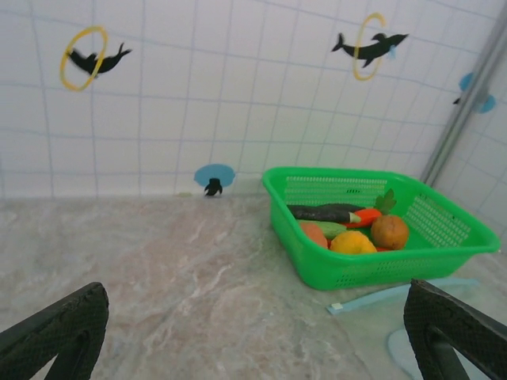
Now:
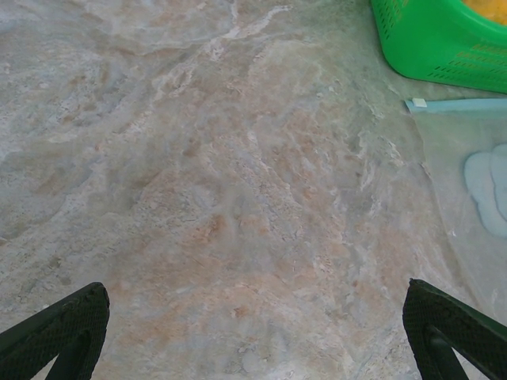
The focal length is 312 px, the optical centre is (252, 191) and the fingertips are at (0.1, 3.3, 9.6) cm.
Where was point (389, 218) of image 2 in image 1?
out of view
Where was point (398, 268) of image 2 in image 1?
out of view
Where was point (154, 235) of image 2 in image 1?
out of view
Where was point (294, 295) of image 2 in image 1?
out of view
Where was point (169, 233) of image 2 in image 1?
out of view
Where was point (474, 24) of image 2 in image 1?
[337, 259]
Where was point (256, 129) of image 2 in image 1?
[222, 359]
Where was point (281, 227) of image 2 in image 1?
out of view
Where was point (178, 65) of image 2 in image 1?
[161, 325]
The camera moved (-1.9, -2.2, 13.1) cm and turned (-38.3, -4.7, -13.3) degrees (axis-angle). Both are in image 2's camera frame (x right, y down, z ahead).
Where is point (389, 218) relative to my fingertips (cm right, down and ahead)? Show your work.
Match in image 1: out of view, so can't triangulate
Depth by eye ≈ 26.7 cm
Right of the camera = (x - centre x) × depth / focal length = (389 - 252) × 26.7 / 312 = 11.7 cm
Down from the camera = (y - centre y) × depth / focal length = (218 - 191) × 26.7 / 312 = 2.3 cm
From the fingertips = (right, down, depth) - fingertips = (11.7, 2.3, 26.7) - (0.1, 3.3, 9.6) = (11.6, -1.0, 17.1) cm
Between the fingers? no
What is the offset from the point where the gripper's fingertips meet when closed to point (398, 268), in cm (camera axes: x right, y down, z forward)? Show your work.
Match in image 1: out of view, so can't triangulate
Depth by eye ≈ 25.3 cm
Right of the camera = (x - centre x) × depth / focal length = (398 - 252) × 25.3 / 312 = 11.8 cm
Down from the camera = (y - centre y) × depth / focal length = (268 - 191) × 25.3 / 312 = 6.2 cm
From the fingertips = (right, down, depth) - fingertips = (11.8, 6.2, 25.3) - (0.1, 3.3, 9.6) = (11.7, 2.9, 15.7) cm
Between the fingers? no
